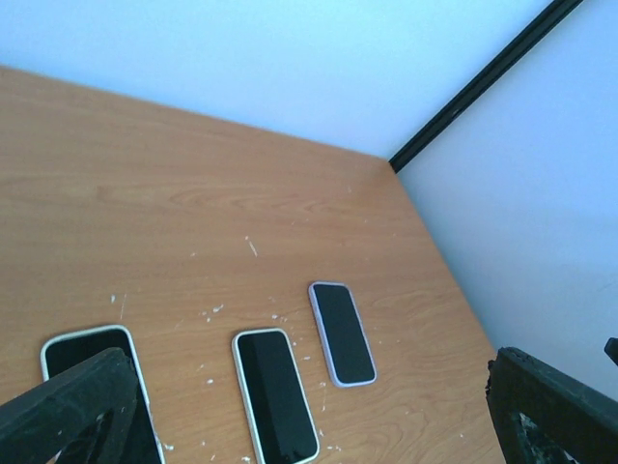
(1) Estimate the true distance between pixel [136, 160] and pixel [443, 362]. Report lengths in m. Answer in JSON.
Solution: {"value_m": 0.581}
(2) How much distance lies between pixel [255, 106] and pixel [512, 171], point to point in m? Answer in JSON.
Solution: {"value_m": 0.542}
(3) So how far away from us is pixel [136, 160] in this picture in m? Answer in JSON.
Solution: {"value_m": 0.520}
